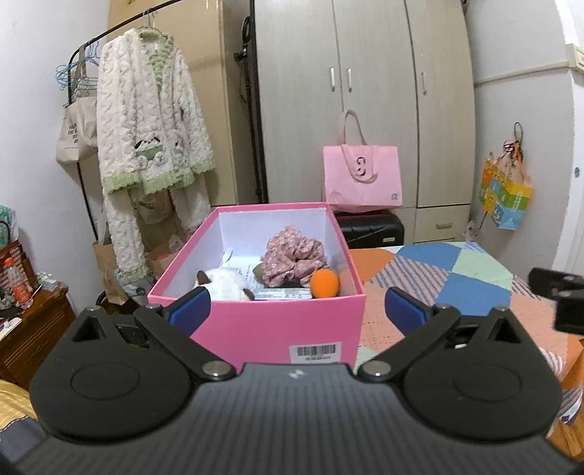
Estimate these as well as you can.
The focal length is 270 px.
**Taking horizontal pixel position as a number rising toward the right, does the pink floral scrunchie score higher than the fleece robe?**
Yes

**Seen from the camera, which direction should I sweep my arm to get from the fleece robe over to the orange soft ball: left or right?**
Right

